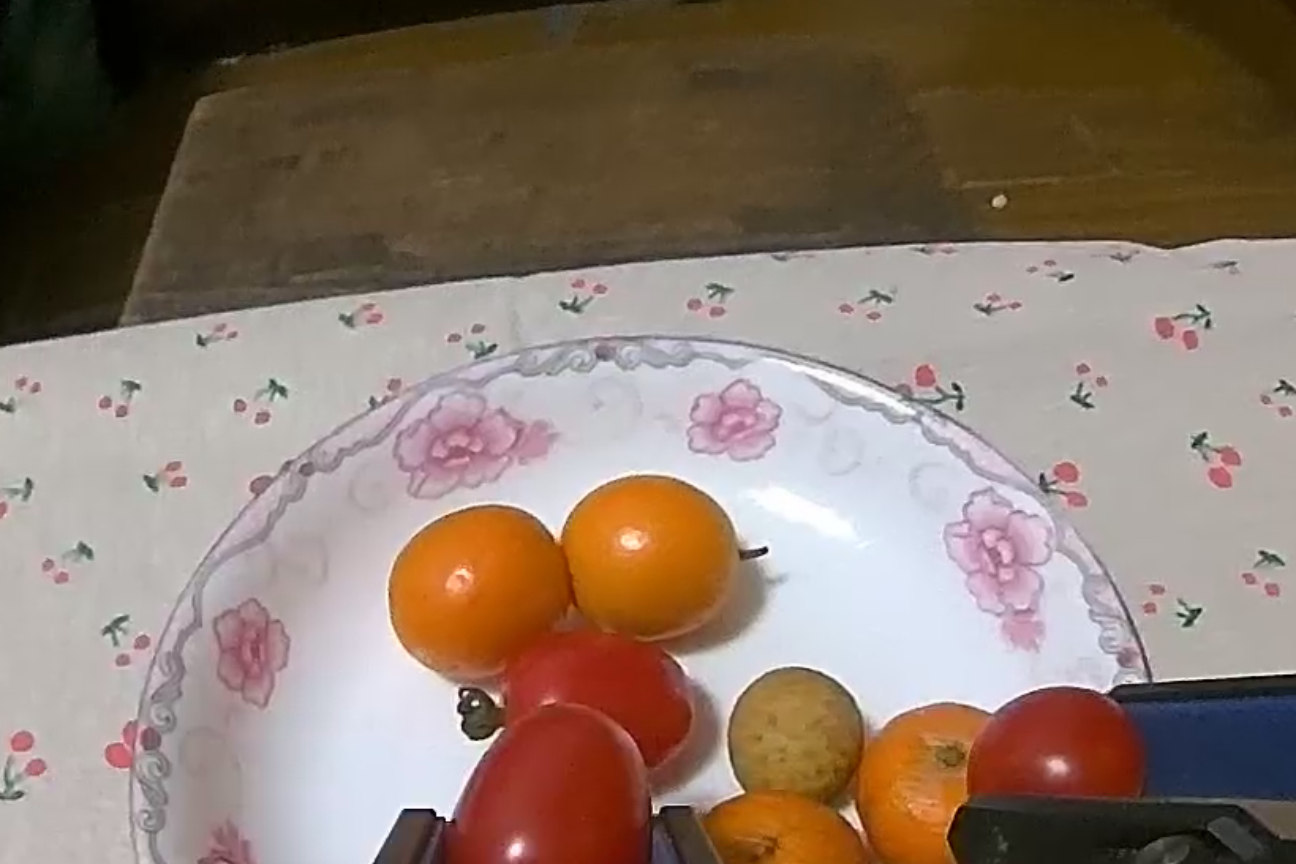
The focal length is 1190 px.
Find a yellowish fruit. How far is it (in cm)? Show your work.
Position in the image: (795, 727)
Edge pixels: (728, 720), (863, 741)
Span in the image = √((863 − 728)² + (741 − 720)²) = 137 px
Actual span ≈ 2.5 cm
Distance = focal length × actual span ÷ span in the image = 1190 × 2.5 ÷ 137 = 21.7 cm
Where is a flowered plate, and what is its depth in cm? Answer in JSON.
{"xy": [919, 569], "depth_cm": 24.1}
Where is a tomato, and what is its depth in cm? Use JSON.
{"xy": [549, 833], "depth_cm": 14.5}
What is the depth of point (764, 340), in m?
0.294
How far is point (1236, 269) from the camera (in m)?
0.306
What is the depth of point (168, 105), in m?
0.890
